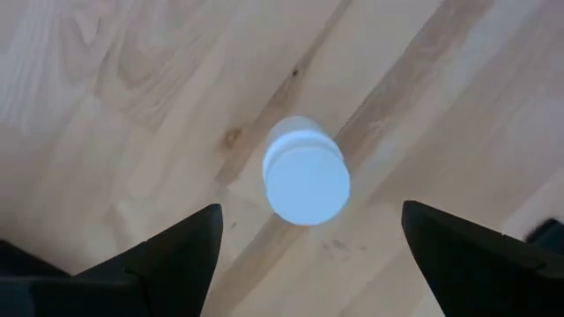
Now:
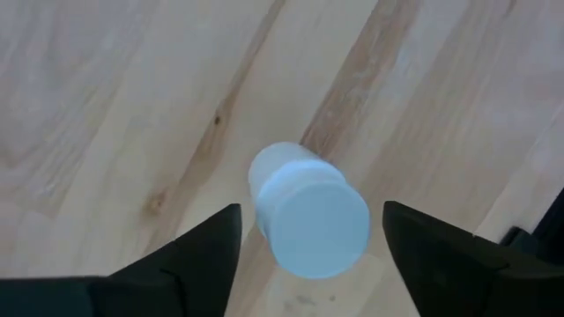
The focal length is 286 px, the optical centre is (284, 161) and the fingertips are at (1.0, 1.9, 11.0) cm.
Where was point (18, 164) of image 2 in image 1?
[135, 86]
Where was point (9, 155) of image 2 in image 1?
[128, 78]
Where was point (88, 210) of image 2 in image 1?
[179, 134]
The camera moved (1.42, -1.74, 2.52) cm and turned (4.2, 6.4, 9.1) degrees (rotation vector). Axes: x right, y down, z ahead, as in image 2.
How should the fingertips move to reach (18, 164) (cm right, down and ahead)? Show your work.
Same point in image 1: (135, 86)
Lens distortion: small
Without the rotation = (135, 86) rotated by (-4.2, -6.4, -9.1) degrees = (85, 132)
Parallax in x = 85 - 18 = 67 px
Pixels from centre = 85 - 284 = -199 px
Depth = (focal length * move right - pixels from centre * move ahead) / parallax = (286 * 1.42 - (-199) * 2.52) / 67 = (406.12 - (-501.48)) / 67 = 907.6 / 67 = 13.5 cm
Right of the camera = (x - centre x) * depth / focal length = (18 - 284) * 13.5 / 286 = -12.6 cm
Down from the camera = (y - centre y) * depth / focal length = (164 - 161) * 13.5 / 286 = 0.1 cm
Offset = (right, down, depth) - fingertips = (-12.6, 0.1, 13.5) - (1.0, 1.9, 11.0) = (-13.6, -1.8, 2.5) cm
If I closed now, would that point be between the fingertips? no
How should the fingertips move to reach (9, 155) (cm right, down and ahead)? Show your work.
Same point in image 1: (128, 78)
Lens distortion: small
Without the rotation = (128, 78) rotated by (-4.2, -6.4, -9.1) degrees = (76, 125)
Parallax in x = 76 - 9 = 67 px
Pixels from centre = 76 - 284 = -208 px
Depth = (focal length * move right - pixels from centre * move ahead) / parallax = (286 * 1.42 - (-208) * 2.52) / 67 = (406.12 - (-524.16)) / 67 = 930.28 / 67 = 13.9 cm
Right of the camera = (x - centre x) * depth / focal length = (9 - 284) * 13.9 / 286 = -13.4 cm
Down from the camera = (y - centre y) * depth / focal length = (155 - 161) * 13.9 / 286 = -0.3 cm
Offset = (right, down, depth) - fingertips = (-13.4, -0.3, 13.9) - (1.0, 1.9, 11.0) = (-14.4, -2.2, 2.9) cm
If I closed now, would that point be between the fingertips? no
